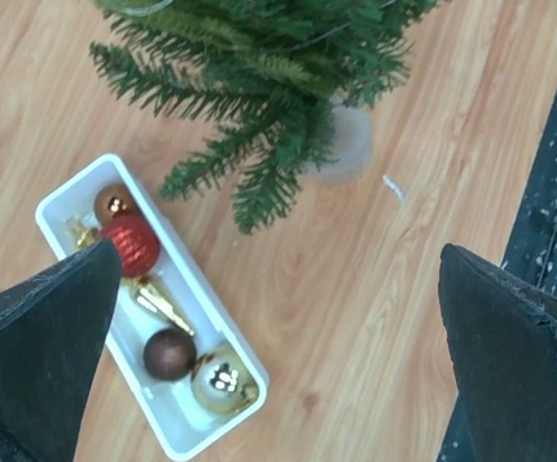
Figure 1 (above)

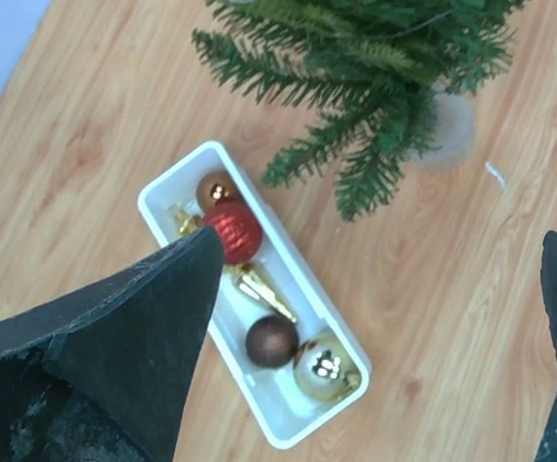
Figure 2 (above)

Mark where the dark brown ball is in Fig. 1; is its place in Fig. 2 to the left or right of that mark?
right
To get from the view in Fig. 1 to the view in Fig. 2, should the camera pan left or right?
left
